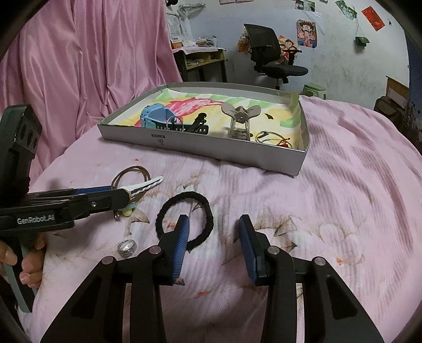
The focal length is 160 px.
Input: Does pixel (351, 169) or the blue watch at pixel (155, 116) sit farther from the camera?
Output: The blue watch at pixel (155, 116)
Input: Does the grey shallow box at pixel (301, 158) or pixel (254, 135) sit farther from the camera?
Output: Pixel (254, 135)
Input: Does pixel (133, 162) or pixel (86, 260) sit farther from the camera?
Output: Pixel (133, 162)
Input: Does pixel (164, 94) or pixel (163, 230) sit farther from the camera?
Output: Pixel (164, 94)
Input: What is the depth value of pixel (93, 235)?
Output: 0.122 m
